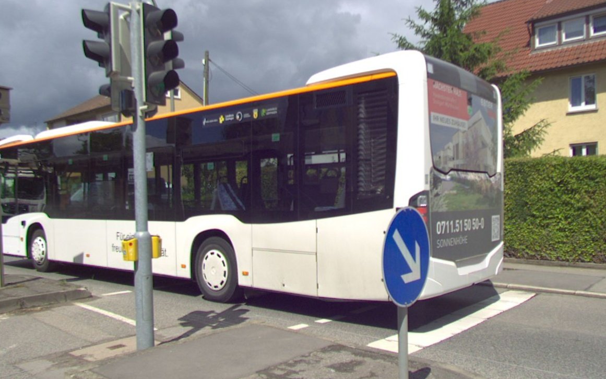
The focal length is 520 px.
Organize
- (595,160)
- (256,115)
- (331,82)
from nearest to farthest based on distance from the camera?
(331,82), (256,115), (595,160)

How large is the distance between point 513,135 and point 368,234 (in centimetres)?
211

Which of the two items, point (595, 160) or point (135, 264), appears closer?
point (135, 264)

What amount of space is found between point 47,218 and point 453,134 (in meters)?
8.99

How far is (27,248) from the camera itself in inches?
455

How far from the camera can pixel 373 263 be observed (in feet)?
18.7

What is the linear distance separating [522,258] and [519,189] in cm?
85

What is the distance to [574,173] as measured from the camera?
962 centimetres

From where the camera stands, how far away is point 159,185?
982cm

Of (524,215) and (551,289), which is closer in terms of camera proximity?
(524,215)

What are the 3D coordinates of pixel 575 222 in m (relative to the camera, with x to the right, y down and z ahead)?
(5.14, 0.60, 9.65)

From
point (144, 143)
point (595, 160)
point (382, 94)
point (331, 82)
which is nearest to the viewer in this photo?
point (144, 143)

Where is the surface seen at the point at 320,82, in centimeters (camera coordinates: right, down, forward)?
(22, -125, 627)

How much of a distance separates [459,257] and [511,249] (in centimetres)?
122

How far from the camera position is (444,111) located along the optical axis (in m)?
5.16

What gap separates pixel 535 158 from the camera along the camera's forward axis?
6791 mm

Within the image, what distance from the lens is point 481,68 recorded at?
5.43 meters

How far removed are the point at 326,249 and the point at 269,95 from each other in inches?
86.0

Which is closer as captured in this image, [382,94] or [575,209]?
[382,94]

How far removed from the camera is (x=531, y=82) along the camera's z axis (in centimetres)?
685

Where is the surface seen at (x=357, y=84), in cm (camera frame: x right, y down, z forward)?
(63, -116, 594)

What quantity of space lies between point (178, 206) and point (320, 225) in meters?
3.86

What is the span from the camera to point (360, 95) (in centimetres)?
587
